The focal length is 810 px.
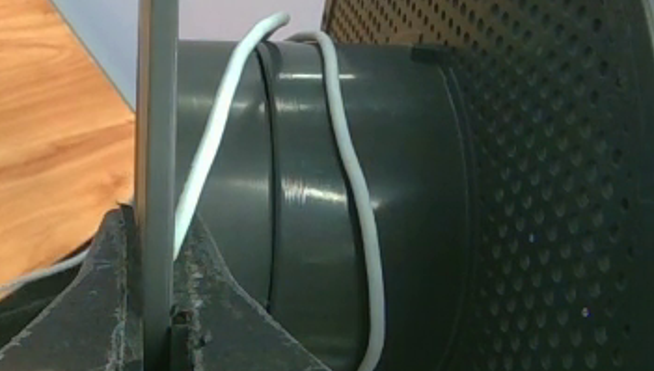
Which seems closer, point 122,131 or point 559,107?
point 559,107

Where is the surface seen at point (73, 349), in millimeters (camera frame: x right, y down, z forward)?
(-27, 18, 83)

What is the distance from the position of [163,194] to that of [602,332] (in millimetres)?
72

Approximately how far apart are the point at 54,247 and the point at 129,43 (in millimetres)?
369

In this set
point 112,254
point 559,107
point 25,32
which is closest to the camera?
point 112,254

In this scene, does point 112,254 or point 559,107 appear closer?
point 112,254

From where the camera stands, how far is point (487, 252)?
159 millimetres

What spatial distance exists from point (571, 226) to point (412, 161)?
37 millimetres

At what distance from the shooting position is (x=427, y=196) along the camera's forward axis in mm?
165

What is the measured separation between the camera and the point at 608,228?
0.432 feet

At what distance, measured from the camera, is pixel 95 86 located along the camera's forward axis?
2.828ft

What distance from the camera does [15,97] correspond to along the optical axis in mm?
743

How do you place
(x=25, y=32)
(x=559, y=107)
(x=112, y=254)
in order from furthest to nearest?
(x=25, y=32)
(x=559, y=107)
(x=112, y=254)

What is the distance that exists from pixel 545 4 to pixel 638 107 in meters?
0.030

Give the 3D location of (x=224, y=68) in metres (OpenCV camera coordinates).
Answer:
(-0.021, -0.024, 0.163)

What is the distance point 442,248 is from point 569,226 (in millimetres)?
31

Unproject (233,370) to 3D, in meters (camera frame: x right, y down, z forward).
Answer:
(-0.010, 0.018, 0.081)

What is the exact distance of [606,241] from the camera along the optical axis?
0.433ft

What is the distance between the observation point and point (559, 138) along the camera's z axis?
0.469ft

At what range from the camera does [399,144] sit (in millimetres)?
167

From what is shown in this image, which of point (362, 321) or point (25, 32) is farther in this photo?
point (25, 32)

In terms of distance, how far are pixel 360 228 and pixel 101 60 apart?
2.914 ft

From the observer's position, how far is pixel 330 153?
0.537 feet
